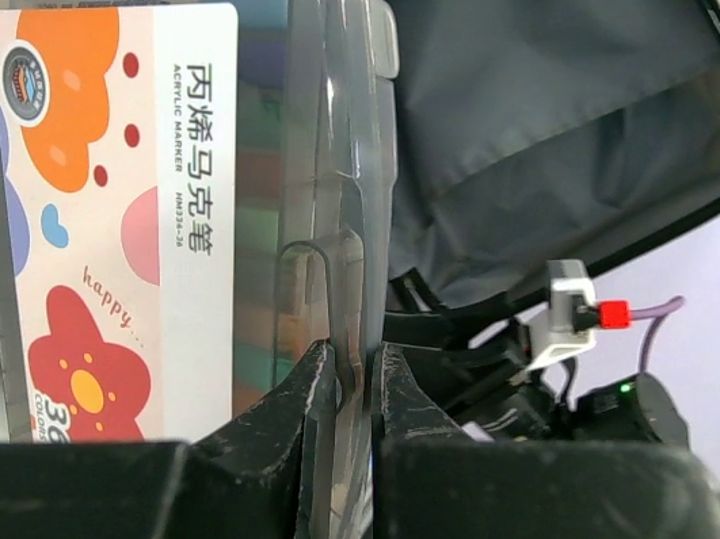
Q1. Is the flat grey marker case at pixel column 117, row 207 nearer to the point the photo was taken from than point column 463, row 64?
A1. yes

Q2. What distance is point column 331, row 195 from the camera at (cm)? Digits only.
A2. 14.4

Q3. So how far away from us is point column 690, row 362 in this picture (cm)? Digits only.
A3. 64.7

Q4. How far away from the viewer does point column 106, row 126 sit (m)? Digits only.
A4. 0.165

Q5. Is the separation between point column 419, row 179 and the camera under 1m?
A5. yes

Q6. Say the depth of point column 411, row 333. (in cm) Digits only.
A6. 42.9

